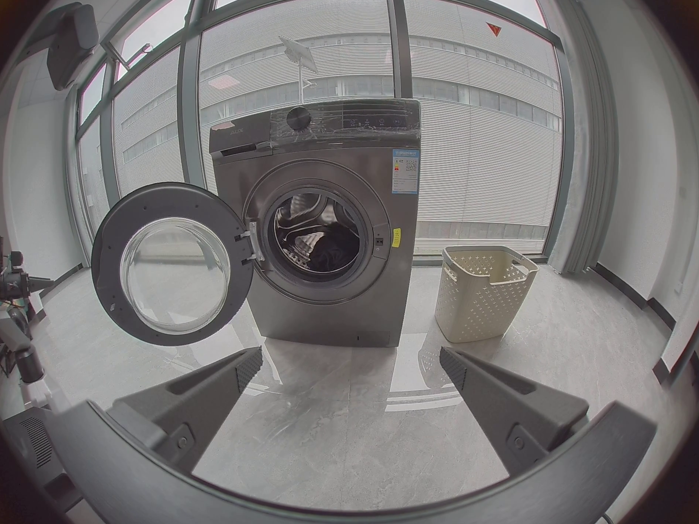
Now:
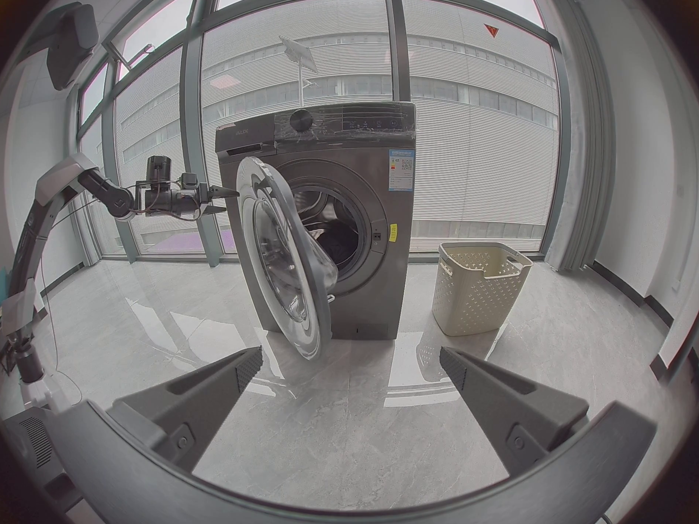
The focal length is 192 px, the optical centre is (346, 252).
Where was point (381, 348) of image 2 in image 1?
[383, 355]
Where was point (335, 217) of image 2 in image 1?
[334, 219]
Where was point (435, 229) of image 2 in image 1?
[435, 230]
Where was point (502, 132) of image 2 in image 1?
[504, 133]
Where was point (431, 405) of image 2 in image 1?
[434, 415]
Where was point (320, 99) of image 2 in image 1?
[320, 100]
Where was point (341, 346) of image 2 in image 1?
[341, 354]
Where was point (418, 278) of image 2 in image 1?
[420, 282]
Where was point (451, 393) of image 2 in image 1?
[453, 399]
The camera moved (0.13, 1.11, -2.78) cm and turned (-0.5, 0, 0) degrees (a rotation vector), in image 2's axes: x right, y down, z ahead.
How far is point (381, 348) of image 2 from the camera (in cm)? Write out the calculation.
Same point in image 1: (383, 355)
Lens distortion: too large to triangulate
Depth ≈ 71.8 cm
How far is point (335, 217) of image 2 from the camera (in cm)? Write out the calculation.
Same point in image 1: (334, 219)
Lens distortion: small
Corrected for the turn = (334, 219) rotated by (0.5, 0, 0) degrees = (334, 217)
Parallax in x = 334 − 335 = -1 px, too small to triangulate
Depth ≈ 59.1 cm
